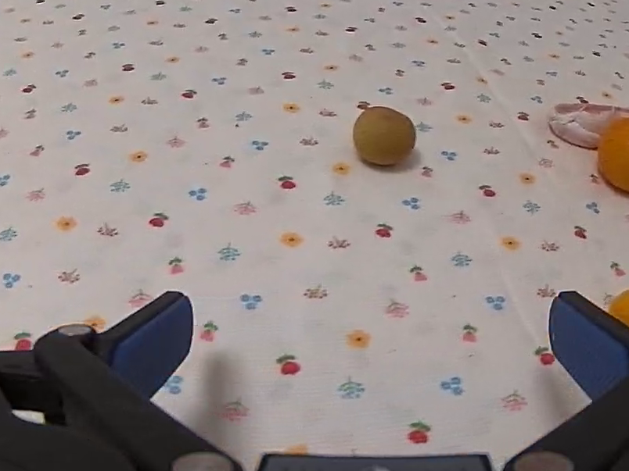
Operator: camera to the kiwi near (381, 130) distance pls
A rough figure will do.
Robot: 10 inches
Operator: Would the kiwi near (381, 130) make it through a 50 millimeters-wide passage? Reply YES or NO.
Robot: YES
